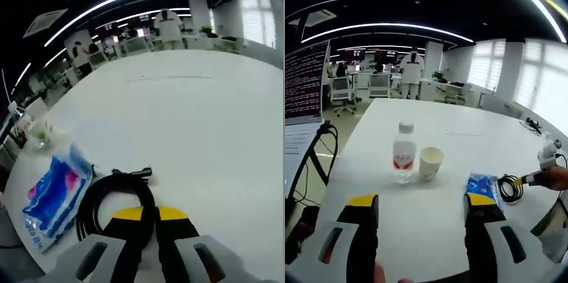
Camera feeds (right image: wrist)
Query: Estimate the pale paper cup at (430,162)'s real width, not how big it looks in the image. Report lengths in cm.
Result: About 5.8 centimeters.
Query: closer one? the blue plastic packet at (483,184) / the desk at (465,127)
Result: The blue plastic packet.
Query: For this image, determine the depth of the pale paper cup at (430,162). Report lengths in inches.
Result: About 12.4 inches.
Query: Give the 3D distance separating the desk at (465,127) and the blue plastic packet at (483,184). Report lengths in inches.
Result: About 19.0 inches.
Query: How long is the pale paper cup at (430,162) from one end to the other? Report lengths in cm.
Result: About 9.6 centimeters.
